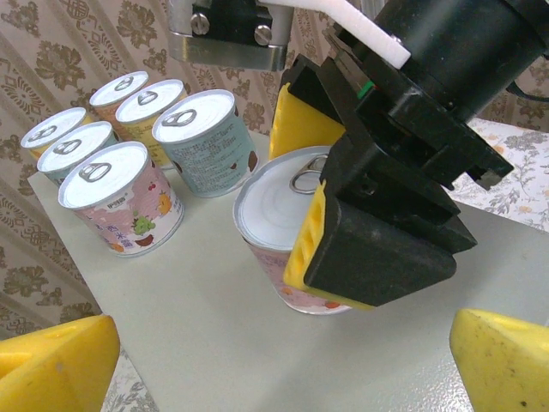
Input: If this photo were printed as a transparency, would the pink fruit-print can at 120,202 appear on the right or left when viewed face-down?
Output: right
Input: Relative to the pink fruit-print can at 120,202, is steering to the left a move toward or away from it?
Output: toward
